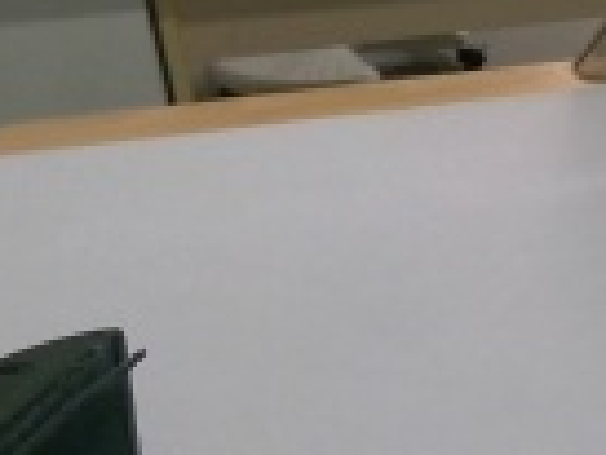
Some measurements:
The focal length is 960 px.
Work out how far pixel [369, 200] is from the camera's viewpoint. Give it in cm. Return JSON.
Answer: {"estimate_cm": 36.1}
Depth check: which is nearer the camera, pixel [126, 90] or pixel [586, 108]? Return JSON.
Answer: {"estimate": "pixel [586, 108]"}
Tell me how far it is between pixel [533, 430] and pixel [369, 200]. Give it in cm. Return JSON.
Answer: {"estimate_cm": 14.3}
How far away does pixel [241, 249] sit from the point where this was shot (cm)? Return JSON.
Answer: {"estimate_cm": 34.1}
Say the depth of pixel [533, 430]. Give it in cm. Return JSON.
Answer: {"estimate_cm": 23.6}
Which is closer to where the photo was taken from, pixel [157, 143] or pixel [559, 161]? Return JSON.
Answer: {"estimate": "pixel [559, 161]"}
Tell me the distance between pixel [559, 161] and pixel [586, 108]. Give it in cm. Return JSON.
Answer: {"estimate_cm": 5.8}
